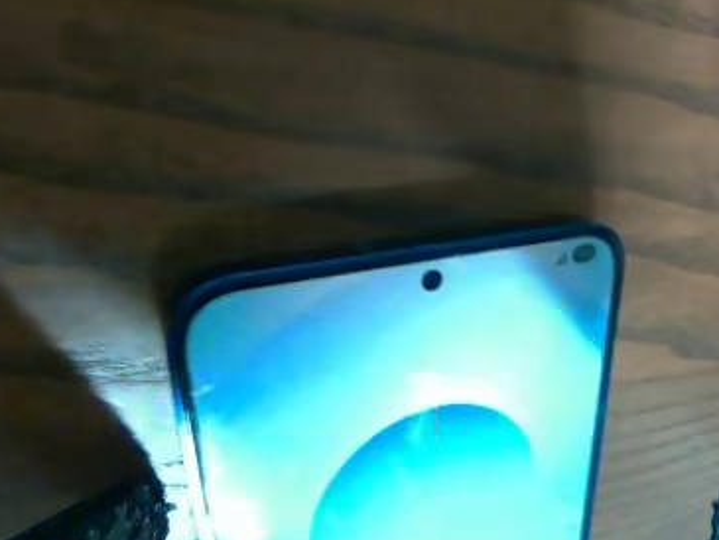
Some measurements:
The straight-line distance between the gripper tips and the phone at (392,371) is 22 mm.
